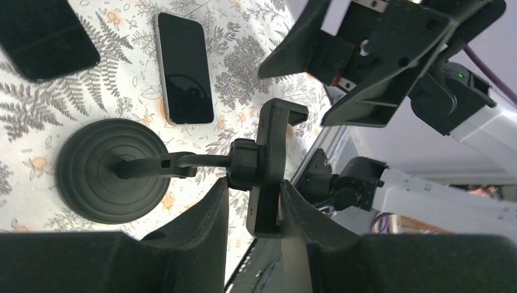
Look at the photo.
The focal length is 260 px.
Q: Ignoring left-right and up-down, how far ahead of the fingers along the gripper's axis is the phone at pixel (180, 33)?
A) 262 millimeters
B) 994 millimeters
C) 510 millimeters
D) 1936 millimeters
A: A)
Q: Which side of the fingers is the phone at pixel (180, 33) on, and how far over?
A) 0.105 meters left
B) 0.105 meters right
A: A)
